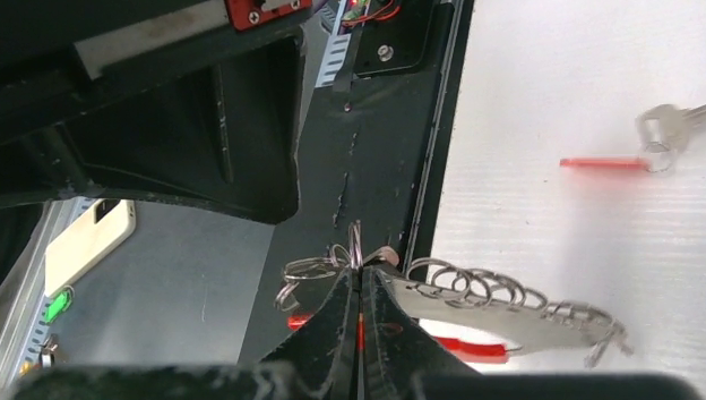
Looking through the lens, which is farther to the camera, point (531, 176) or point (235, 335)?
point (235, 335)

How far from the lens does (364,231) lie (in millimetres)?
376

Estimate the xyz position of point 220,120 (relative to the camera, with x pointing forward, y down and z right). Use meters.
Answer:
(0.134, -0.021, -0.036)

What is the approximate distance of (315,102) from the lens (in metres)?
0.460

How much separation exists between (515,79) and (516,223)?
0.110 metres

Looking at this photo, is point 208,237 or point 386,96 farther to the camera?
point 208,237

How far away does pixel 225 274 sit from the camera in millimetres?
447

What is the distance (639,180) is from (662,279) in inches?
2.32

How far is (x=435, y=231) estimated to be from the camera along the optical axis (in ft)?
1.126

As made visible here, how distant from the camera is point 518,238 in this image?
0.306 m

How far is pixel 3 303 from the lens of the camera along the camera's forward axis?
0.807m

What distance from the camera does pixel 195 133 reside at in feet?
0.444

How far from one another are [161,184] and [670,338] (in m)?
0.253

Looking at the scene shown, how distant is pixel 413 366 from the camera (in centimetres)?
7.6

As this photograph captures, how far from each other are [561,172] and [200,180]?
0.787ft

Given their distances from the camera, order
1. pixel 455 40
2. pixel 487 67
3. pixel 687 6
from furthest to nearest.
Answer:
pixel 455 40 > pixel 487 67 > pixel 687 6

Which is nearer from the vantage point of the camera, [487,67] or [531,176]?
[531,176]

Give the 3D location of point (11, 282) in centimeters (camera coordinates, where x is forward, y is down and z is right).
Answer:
(81.0, 13.7, -56.3)

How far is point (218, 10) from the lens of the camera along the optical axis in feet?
0.331

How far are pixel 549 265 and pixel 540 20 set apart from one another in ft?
0.602

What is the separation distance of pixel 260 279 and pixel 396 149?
6.31 inches

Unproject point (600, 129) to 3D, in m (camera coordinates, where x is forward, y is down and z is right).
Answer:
(0.303, -0.044, 0.155)

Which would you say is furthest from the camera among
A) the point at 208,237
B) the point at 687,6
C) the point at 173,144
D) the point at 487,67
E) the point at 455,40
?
the point at 208,237
